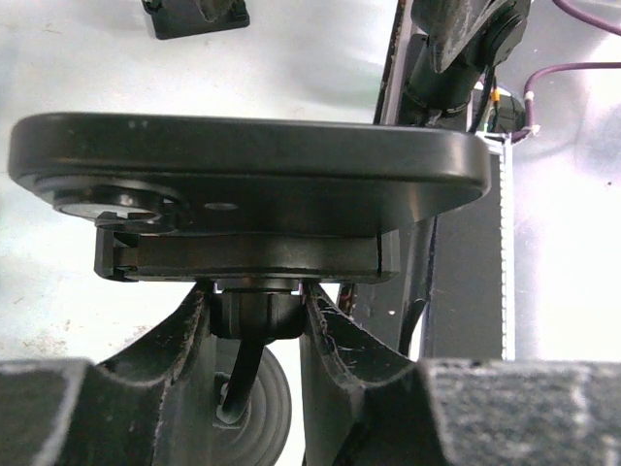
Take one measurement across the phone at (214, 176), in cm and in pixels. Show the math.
Physical span ≈ 6.4 cm
Opposite edges: (8, 169), (488, 187)
Span in pixels = sqrt((488 - 8)^2 + (187 - 169)^2) = 480 px
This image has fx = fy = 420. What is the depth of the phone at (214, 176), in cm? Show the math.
Distance from the camera = focal length * physical span / span in pixels = 420 * 6.4 / 480 = 5.6 cm
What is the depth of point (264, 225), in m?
0.088
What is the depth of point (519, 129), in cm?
43.0
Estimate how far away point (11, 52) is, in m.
0.465
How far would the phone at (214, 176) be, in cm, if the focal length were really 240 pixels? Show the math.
Distance from the camera = focal length * physical span / span in pixels = 240 * 6.4 / 480 = 3.2 cm
